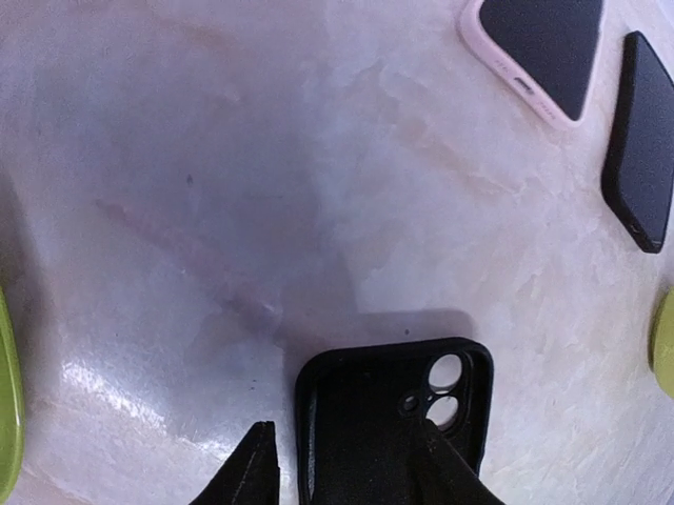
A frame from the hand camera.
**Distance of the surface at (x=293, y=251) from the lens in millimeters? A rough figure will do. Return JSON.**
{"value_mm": 117}

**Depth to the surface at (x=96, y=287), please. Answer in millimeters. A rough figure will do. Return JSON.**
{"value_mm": 98}

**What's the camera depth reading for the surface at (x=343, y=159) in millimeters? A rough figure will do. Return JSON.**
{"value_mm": 120}

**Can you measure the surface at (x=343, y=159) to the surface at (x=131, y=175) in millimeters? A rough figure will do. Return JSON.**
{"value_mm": 69}

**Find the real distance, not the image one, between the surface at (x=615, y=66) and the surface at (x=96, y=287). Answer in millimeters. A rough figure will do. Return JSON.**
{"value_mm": 294}

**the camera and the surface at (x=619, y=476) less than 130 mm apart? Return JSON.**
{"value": false}

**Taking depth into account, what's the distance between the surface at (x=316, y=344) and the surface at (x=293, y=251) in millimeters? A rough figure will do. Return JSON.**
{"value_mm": 32}

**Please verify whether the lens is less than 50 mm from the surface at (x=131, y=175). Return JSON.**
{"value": false}

